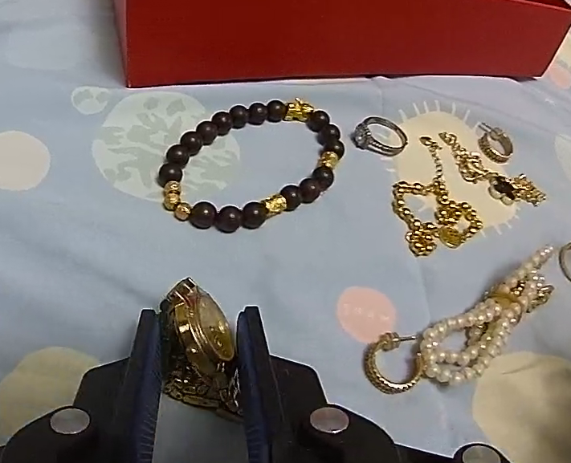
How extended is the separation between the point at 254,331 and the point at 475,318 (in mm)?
79

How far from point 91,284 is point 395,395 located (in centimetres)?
9.3

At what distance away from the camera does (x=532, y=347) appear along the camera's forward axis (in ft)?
0.522

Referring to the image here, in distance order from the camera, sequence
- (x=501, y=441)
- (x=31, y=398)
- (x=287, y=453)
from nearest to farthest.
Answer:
(x=287, y=453) → (x=31, y=398) → (x=501, y=441)

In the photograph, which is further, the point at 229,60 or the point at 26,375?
the point at 229,60

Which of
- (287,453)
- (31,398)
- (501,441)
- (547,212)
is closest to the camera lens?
(287,453)

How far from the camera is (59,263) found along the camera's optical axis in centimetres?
13.3

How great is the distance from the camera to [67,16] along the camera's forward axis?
0.654 feet

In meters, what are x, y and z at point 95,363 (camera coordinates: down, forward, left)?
(0.035, 0.120, 0.048)

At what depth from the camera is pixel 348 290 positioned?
0.508 feet

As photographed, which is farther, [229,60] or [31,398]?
[229,60]

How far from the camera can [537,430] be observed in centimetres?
14.0

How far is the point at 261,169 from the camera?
0.174 metres

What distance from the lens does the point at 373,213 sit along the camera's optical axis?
176mm

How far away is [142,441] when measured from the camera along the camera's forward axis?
7.9cm

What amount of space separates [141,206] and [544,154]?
0.638 ft

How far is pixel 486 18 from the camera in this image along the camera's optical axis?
0.688 ft

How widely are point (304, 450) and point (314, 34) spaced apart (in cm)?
15.8

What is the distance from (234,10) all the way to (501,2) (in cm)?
13.2

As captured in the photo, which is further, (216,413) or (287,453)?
(216,413)

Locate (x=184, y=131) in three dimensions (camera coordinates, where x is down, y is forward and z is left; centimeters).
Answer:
(-3.6, 17.5, 3.6)

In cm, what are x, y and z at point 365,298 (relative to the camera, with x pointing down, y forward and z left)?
(2.1, 15.4, -2.5)

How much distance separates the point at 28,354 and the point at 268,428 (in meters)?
0.073
